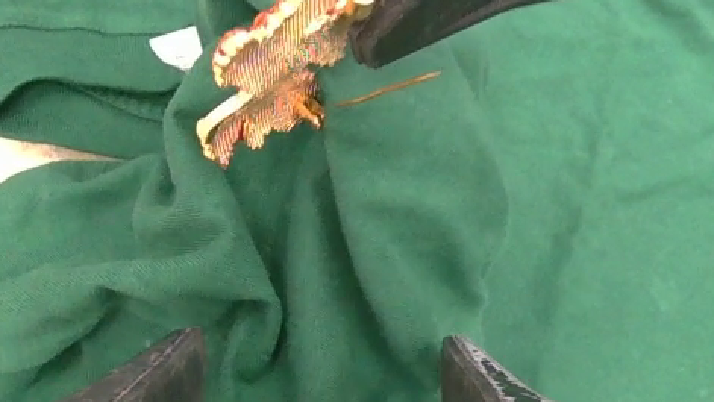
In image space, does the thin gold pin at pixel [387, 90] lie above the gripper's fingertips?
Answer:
Yes.
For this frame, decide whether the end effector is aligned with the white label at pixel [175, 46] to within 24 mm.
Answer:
No.
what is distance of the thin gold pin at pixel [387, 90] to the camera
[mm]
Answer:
149 mm.
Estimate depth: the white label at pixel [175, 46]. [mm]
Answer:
234 mm.
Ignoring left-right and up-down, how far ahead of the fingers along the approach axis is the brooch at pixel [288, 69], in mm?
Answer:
12 mm.
